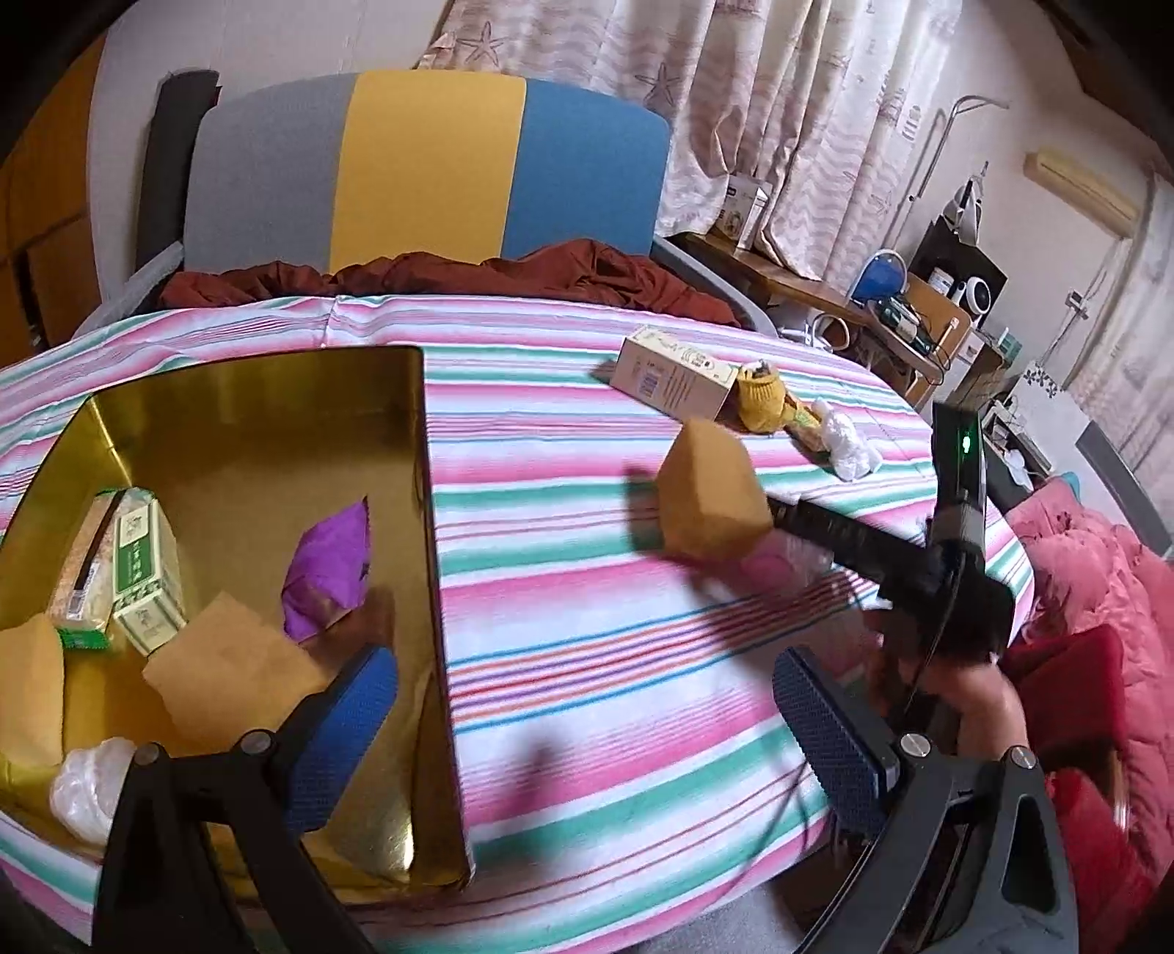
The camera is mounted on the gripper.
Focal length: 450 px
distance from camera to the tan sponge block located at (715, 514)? 22 cm.
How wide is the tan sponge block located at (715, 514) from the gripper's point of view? 6 cm.
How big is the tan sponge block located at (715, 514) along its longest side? 9 cm.
